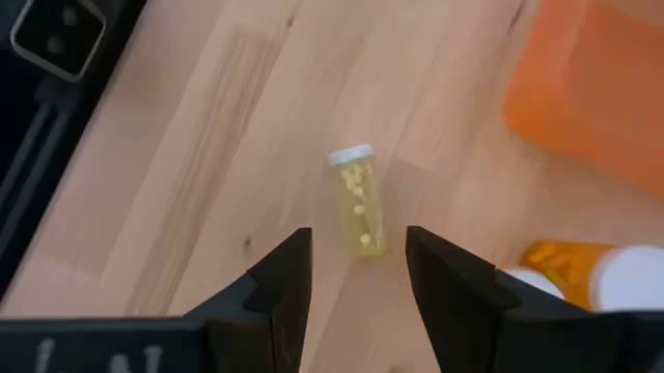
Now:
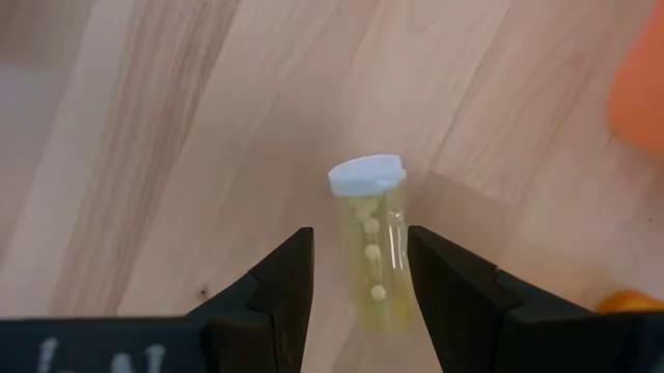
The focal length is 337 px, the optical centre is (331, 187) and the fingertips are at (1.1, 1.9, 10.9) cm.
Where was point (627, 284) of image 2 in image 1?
[539, 235]
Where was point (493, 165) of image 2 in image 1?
[435, 153]
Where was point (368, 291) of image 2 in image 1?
[358, 239]
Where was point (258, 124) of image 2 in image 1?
[284, 131]
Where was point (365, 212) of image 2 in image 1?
[352, 183]
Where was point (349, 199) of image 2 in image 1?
[341, 175]
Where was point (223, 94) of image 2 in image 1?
[264, 114]
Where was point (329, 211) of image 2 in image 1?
[328, 186]
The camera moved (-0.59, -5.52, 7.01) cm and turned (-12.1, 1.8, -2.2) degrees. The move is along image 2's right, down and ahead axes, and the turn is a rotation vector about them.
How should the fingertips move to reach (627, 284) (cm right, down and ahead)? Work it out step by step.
Match in image 1: (539, 235)
Lens distortion: small
Corrected for the turn = (539, 235) rotated by (12.1, -1.8, 2.2) degrees = (522, 171)
Shift in y = 171 - 284 = -113 px
Pixels from centre = 171 - 187 = -16 px
Depth = (focal length · move down - pixels from centre · move ahead) / shift = (337 · (-5.52) - (-16) · 7.01) / (-113) = (-1860.24 - (-112.16)) / (-113) = -1748.08 / (-113) = 15.5 cm
Right of the camera ≈ 13.8 cm
Down from the camera ≈ 4.5 cm
From the fingertips = (right, down, depth) - fingertips = (13.8, 4.5, 15.5) - (1.1, 1.9, 10.9) = (12.7, 2.6, 4.6) cm
Is that point where the fingertips would close? no
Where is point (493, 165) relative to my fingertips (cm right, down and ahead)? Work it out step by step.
Match in image 1: (435, 153)
Lens distortion: small
Corrected for the turn = (435, 153) rotated by (12.1, -1.8, 2.2) degrees = (430, 83)
Shift in y = 83 - 165 = -82 px
Pixels from centre = 83 - 187 = -104 px
Depth = (focal length · move down - pixels from centre · move ahead) / shift = (337 · (-5.52) - (-104) · 7.01) / (-82) = (-1860.24 - (-729.04)) / (-82) = -1131.2 / (-82) = 13.8 cm
Right of the camera = (x - centre x) · depth / focal length = (493 - 331) · 13.8 / 337 = 6.6 cm
Down from the camera = (y - centre y) · depth / focal length = (165 - 187) · 13.8 / 337 = -0.9 cm
From the fingertips = (right, down, depth) - fingertips = (6.6, -0.9, 13.8) - (1.1, 1.9, 10.9) = (5.5, -2.8, 2.9) cm
Is that point where the fingertips would close? no
